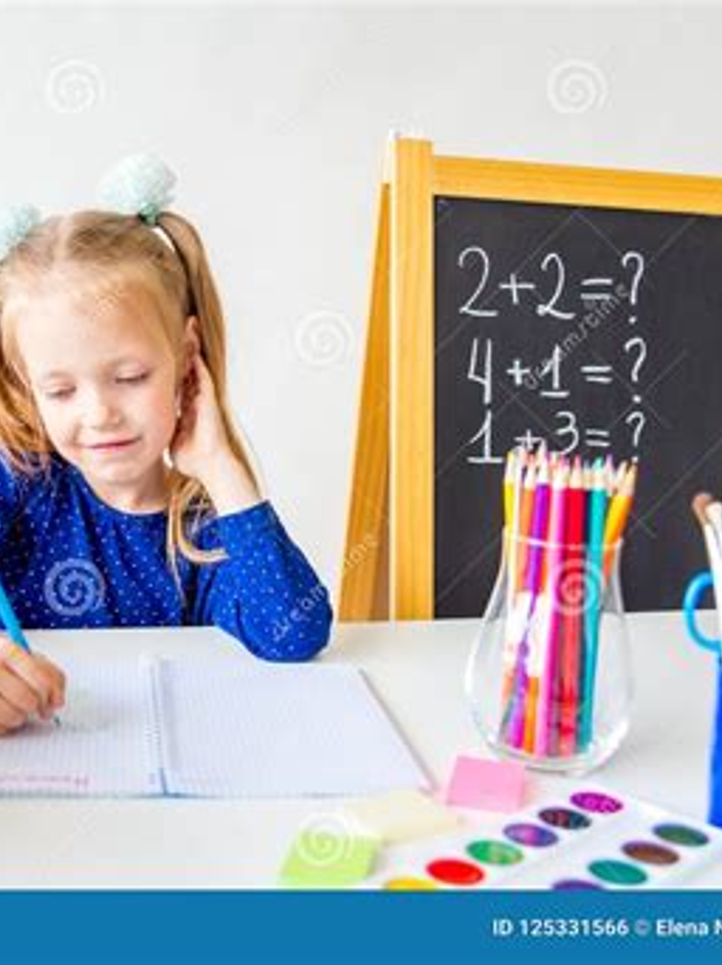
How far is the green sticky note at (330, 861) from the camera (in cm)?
60.1
